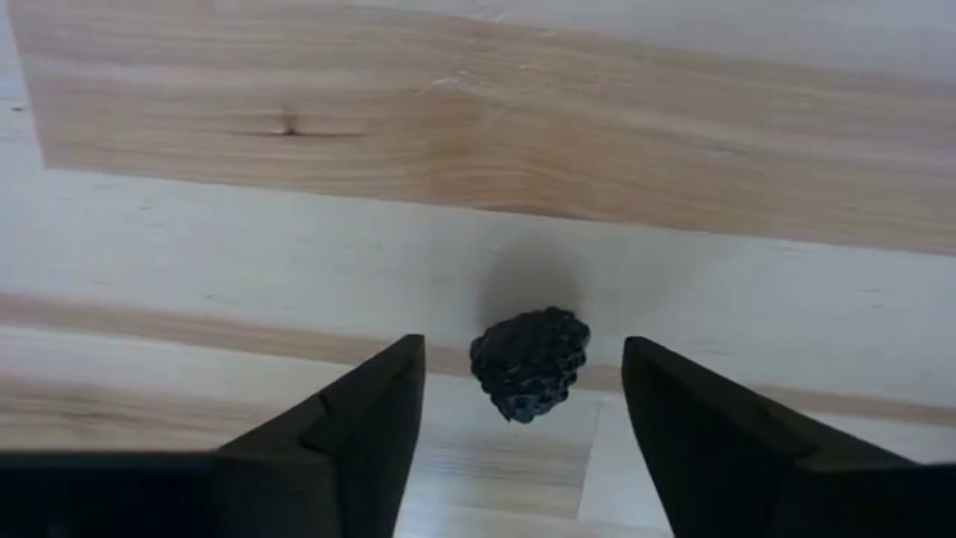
the small dark bumpy fruit width: 1 inch
the small dark bumpy fruit depth: 4 inches
